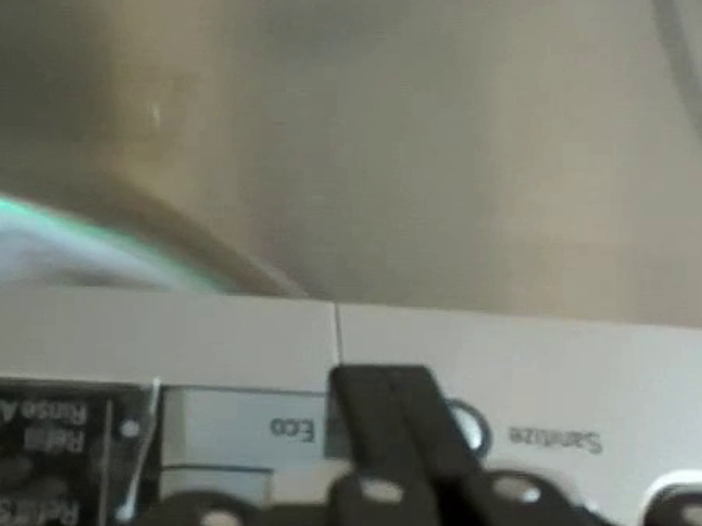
I'd like to know the distance between pixel [652, 481] and the Eco button at [242, 423]. Report lengths in centimeters. No need to be exact. Digits only. It may not be in the frame, in which case answer missing. -> 7
